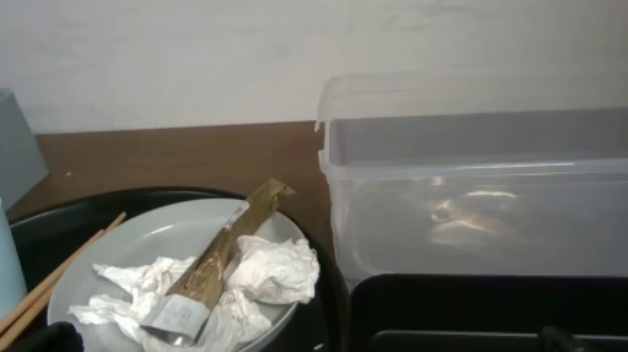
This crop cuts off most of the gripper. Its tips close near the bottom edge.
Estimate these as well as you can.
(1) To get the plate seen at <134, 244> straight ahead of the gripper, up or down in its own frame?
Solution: Shift down.
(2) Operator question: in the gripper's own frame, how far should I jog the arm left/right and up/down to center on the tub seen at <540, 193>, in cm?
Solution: Go 14.3 cm right and 5.6 cm down.
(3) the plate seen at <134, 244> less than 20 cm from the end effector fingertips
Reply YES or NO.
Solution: NO
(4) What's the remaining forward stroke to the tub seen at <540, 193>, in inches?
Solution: 7.3 in or so.
